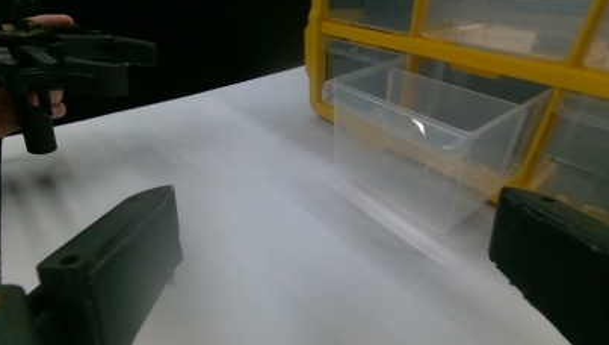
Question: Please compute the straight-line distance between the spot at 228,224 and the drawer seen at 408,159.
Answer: 15.1 cm

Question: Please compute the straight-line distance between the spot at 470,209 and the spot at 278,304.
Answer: 15.1 cm

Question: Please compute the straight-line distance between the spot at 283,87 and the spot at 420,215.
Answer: 37.2 cm

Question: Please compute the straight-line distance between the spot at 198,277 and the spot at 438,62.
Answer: 26.0 cm

